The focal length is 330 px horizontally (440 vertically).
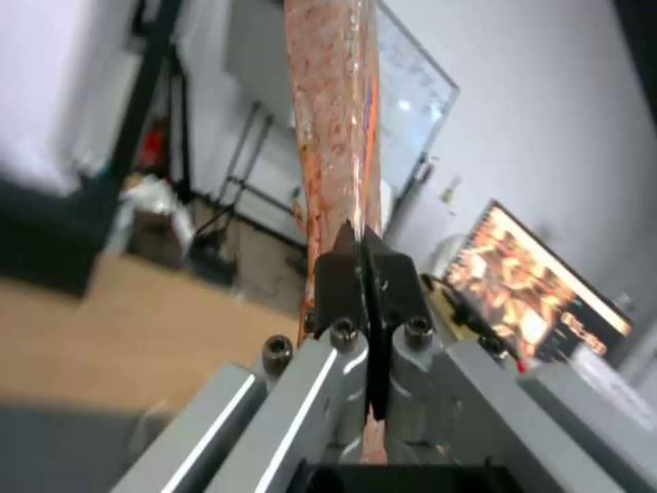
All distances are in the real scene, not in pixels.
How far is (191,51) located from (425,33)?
6.290 feet

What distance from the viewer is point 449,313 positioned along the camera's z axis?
64.45 inches

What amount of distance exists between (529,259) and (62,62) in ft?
5.270

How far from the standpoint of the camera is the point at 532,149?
11.382 feet

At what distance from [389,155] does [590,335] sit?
2.248 m

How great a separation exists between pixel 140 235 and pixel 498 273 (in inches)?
54.92

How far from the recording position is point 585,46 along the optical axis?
10.125 ft

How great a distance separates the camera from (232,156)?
2.911m

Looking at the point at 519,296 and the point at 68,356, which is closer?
the point at 68,356

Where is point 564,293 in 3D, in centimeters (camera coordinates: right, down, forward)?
(98.0, 13.8, 137.1)

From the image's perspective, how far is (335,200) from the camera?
0.492ft

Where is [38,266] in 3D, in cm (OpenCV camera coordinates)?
(-37.5, 1.6, 42.5)

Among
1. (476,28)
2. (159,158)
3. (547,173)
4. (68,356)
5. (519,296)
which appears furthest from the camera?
(547,173)

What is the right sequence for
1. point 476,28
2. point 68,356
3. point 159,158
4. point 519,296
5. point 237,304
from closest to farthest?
1. point 68,356
2. point 237,304
3. point 519,296
4. point 159,158
5. point 476,28

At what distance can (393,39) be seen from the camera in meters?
2.852

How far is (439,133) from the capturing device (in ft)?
10.750

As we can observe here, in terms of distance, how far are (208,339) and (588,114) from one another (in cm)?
413.7

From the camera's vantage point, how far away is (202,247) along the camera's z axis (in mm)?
2195

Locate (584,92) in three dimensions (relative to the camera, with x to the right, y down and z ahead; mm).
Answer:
(2523, -1162, 3249)

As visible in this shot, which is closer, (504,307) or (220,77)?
(504,307)

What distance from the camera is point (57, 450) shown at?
330 mm

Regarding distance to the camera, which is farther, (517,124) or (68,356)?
(517,124)

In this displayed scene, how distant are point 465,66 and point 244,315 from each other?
120.92 inches
